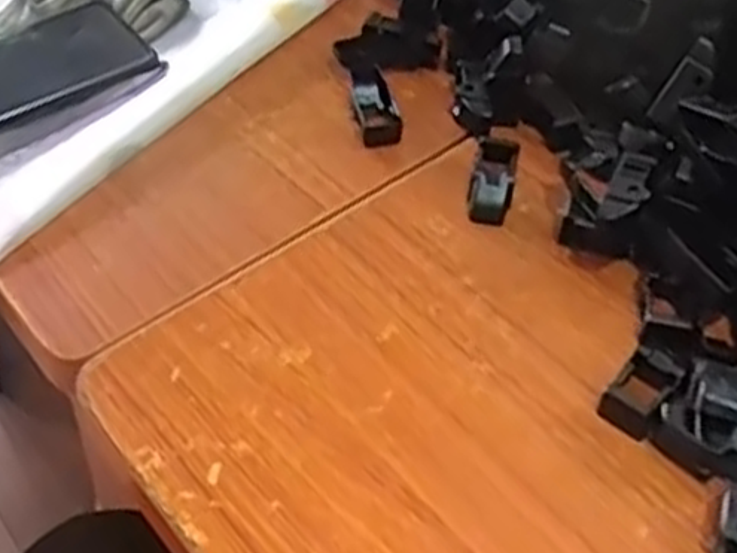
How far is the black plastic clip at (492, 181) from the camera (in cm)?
55.0
